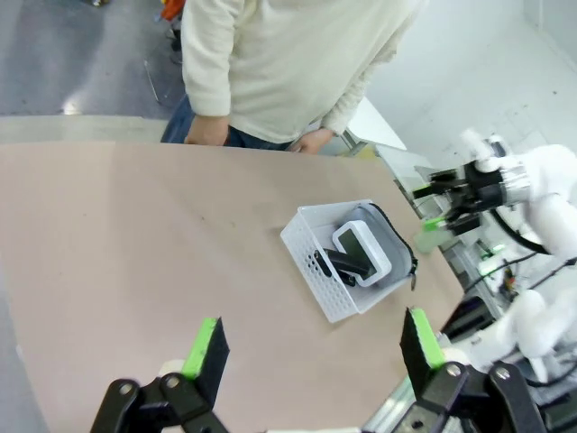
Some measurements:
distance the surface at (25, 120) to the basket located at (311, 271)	1.667 metres
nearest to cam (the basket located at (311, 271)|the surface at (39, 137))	The basket located at (311, 271)
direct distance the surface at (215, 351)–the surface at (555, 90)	3.343 metres
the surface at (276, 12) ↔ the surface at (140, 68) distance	2.020 metres
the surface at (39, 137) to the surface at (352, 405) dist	1.722 metres
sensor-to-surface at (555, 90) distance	2.053 metres
